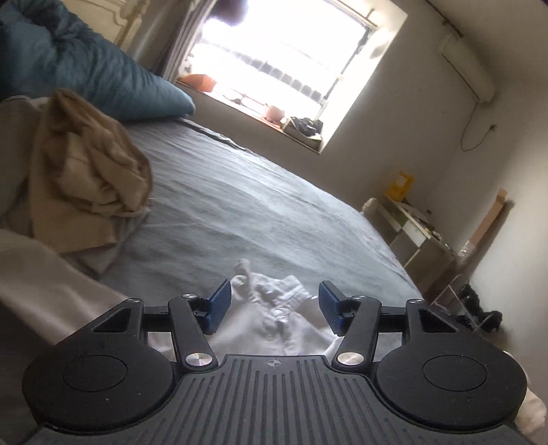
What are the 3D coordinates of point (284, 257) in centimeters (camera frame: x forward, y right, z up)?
(65.1, 2.5, -8.0)

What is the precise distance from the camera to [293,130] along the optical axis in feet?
6.980

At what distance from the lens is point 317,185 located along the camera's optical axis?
2200 mm

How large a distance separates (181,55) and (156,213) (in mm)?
1703

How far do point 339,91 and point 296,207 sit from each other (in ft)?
6.220

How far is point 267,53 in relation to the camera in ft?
7.384

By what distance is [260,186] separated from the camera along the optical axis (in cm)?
99.5

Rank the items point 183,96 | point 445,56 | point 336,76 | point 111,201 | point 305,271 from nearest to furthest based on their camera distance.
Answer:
point 111,201 → point 305,271 → point 183,96 → point 445,56 → point 336,76

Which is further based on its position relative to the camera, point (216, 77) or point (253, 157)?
point (216, 77)

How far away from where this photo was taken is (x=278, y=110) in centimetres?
227.3

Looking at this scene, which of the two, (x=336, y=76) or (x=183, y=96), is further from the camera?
(x=336, y=76)

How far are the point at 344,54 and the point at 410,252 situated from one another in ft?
7.003

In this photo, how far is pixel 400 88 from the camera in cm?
181.7

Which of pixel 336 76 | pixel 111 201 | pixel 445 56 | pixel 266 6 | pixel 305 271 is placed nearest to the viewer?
pixel 111 201

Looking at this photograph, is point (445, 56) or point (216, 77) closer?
point (445, 56)

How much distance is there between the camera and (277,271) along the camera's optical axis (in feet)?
1.932

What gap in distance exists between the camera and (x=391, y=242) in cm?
191.5

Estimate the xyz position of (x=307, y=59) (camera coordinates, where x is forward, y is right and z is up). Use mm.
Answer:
(2303, 347, 1768)

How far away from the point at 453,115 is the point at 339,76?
1.273m

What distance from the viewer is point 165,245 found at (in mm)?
466

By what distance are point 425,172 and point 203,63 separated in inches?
95.36

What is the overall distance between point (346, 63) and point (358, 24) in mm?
490

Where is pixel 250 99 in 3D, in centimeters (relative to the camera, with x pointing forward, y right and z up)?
(247.5, -25.4, 133.5)
